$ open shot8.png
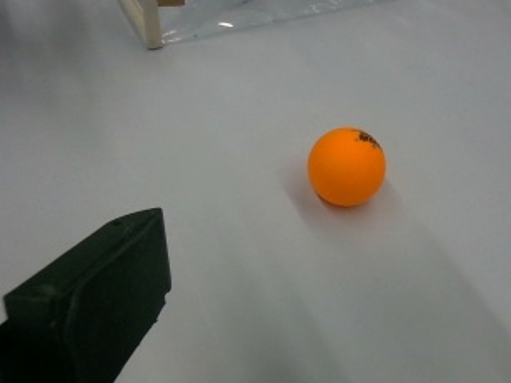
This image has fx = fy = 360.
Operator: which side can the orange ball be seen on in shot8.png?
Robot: right
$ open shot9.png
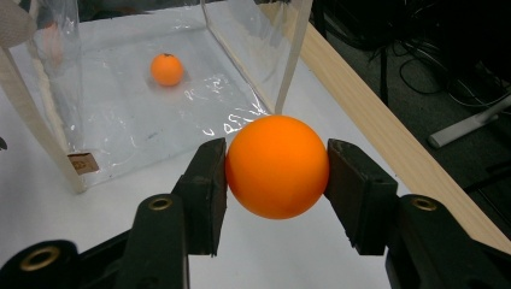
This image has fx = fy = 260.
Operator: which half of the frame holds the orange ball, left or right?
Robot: left
